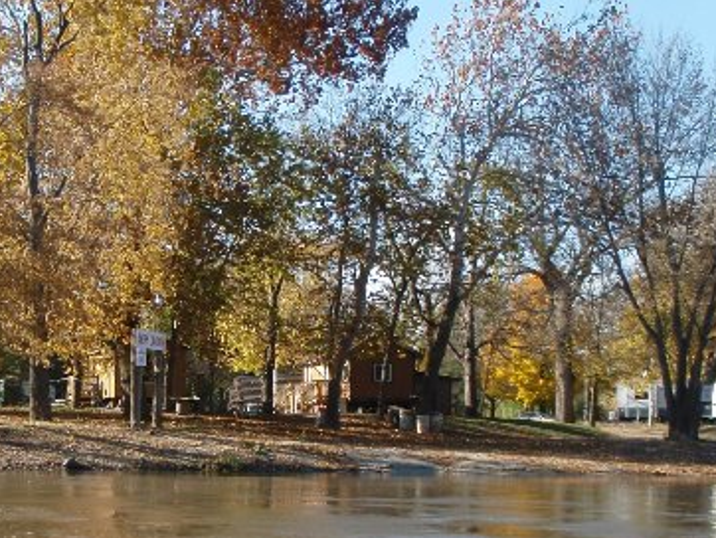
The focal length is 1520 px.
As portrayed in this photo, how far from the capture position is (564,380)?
7382 centimetres

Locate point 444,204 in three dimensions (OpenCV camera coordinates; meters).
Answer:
(2.99, -2.24, 53.96)

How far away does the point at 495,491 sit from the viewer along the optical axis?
33735 millimetres

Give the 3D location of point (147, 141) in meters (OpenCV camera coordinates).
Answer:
(-5.91, -3.58, 42.55)

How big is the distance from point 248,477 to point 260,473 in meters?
2.03

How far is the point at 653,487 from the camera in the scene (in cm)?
3764

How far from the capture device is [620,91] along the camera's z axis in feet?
168

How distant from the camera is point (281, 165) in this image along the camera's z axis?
2036 inches

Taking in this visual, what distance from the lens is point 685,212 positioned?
51696mm

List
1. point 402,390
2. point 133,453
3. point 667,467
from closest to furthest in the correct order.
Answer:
1. point 133,453
2. point 667,467
3. point 402,390

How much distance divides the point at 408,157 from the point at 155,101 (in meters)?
13.4

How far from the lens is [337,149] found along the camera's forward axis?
52.9 metres

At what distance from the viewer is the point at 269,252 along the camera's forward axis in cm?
5123

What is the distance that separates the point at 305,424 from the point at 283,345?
32.0ft

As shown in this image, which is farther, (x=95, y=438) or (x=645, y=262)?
(x=645, y=262)

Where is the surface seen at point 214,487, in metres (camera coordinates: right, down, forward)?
(-3.01, 4.60, 31.75)

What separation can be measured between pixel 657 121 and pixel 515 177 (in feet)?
16.6

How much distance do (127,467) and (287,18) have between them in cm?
1819

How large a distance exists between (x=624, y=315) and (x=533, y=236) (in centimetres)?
1136

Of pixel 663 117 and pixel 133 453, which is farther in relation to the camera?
pixel 663 117

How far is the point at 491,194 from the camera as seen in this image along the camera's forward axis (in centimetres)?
5538

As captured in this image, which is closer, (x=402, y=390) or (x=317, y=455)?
(x=317, y=455)

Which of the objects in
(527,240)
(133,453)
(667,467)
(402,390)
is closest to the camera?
(133,453)
